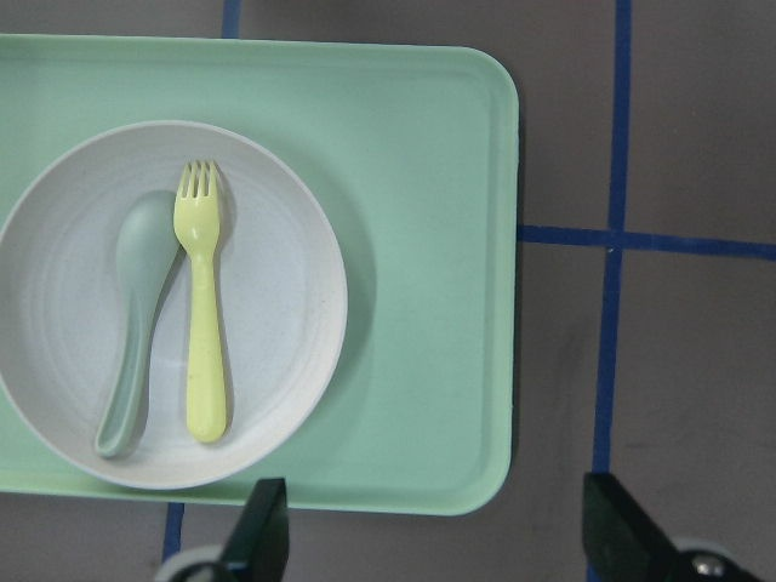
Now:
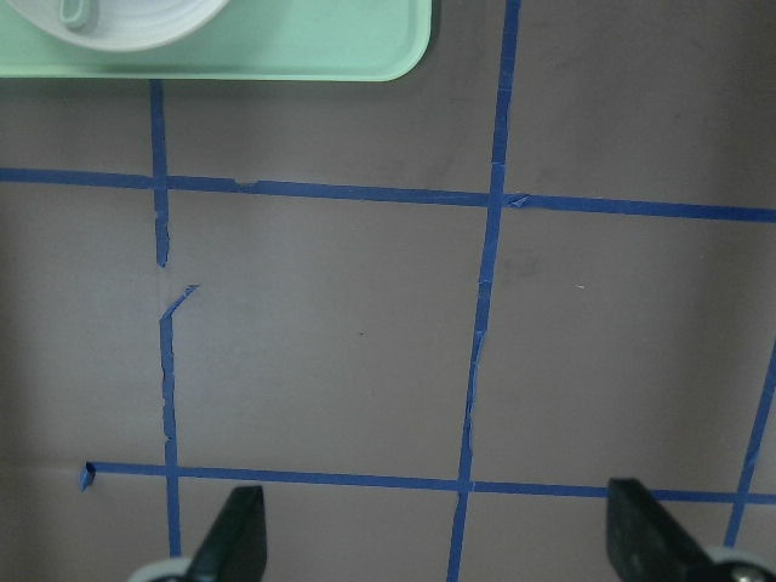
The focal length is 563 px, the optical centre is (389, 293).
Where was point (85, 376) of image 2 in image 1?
out of view
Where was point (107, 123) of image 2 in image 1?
[113, 550]
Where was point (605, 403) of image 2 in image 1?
out of view
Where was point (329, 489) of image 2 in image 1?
out of view
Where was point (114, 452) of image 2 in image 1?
out of view
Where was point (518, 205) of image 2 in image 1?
out of view
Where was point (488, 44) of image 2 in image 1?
[575, 465]
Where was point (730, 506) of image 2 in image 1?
out of view
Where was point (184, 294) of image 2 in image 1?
out of view
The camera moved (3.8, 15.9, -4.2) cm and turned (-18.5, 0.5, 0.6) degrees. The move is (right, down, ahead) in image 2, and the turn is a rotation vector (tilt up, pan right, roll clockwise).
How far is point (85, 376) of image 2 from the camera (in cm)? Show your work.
Same point in image 1: out of view, so can't triangulate
Depth ≈ 44.2 cm
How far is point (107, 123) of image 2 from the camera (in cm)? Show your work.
Same point in image 1: (113, 550)
Lens distortion: small
With the camera's turn undone = (113, 550) rotated by (18.5, -0.5, -0.6) degrees = (133, 356)
Parallax in y = 356 - 123 = 233 px
Pixels from centre = 356 - 293 = 63 px
Depth = (focal length * move down - pixels from centre * move ahead) / parallax = (563 * 15.9 - 63 * (-4.2)) / 233 = (8951.7 - (-264.6)) / 233 = 9216.3 / 233 = 39.6 cm
